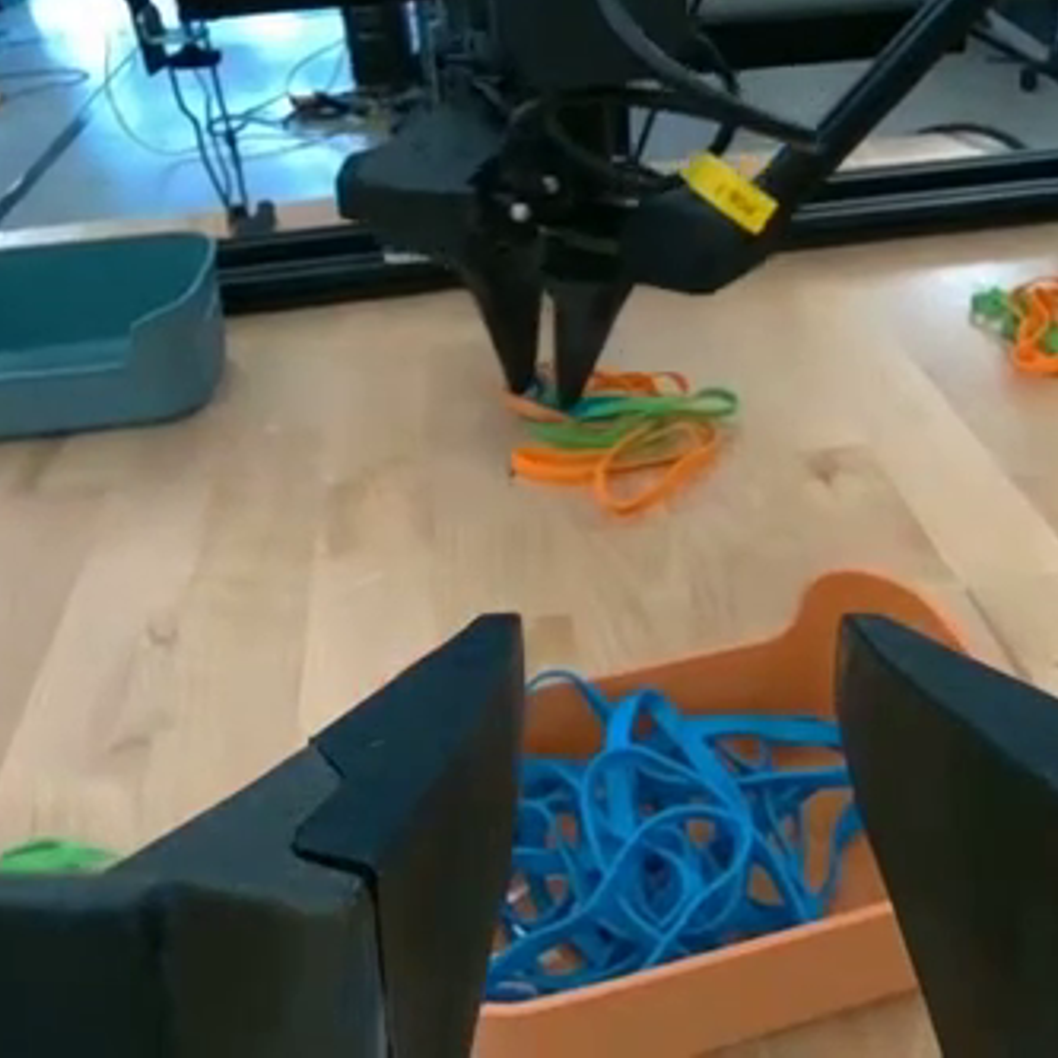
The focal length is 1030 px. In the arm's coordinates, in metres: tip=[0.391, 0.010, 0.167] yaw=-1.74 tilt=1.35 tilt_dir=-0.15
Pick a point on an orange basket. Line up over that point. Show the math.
Orange basket: pixel (783, 980)
Going straight down, the gripper lands: below the picture
Offset right in the picture ≈ 0.018 m
Offset up in the picture ≈ 0.042 m
Picture right, in the arm's axes = (cos(yaw), sin(yaw)) = (cos(-1.74), sin(-1.74)) = (-0.168, -0.986)
Picture up, in the arm's axes = (-sin(yaw), cos(yaw)) = (0.986, -0.168)
Move = offset right × picture right + offset up × picture up = 0.018 × (-0.168, -0.986) + 0.042 × (0.986, -0.168) = (0.038, -0.025) m
Target = tip + move = (0.391, 0.010) + (0.038, -0.025) = (0.429, -0.015) m
Length of the move = √(0.038² + (-0.025)²) = 0.045 m
Already lined up (within 0.02 m)? 0.045 ≥ 0.02, so no
